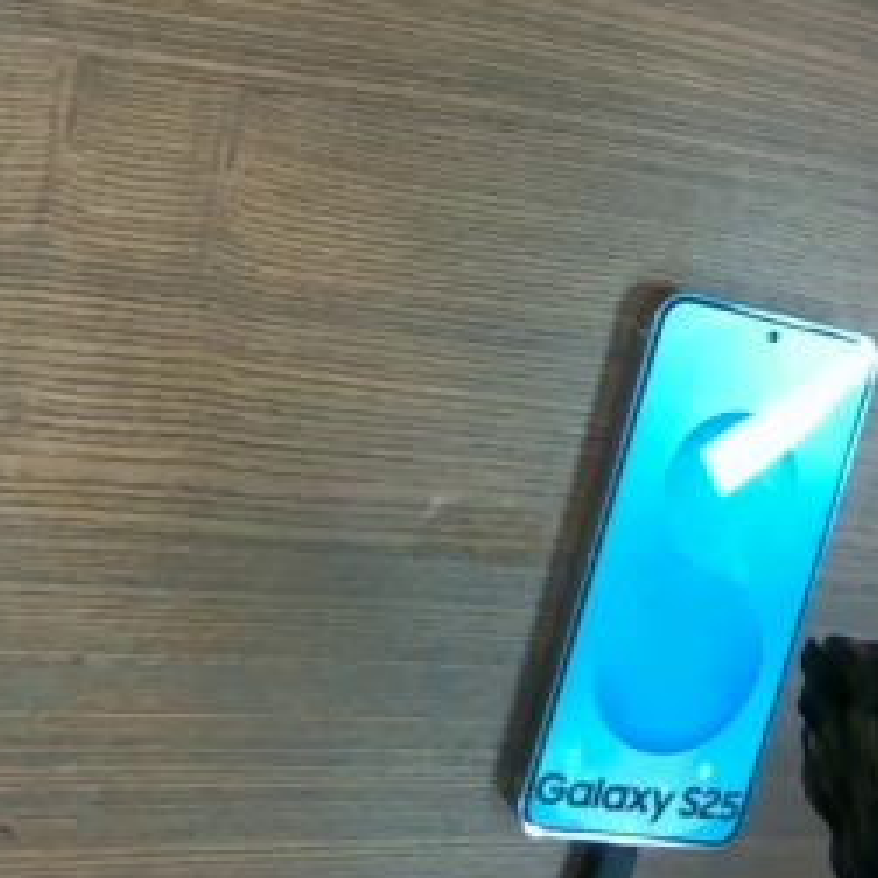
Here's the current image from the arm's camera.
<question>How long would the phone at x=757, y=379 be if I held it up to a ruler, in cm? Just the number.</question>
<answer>14.6</answer>
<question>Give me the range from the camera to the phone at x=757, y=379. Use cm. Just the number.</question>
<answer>29.4</answer>
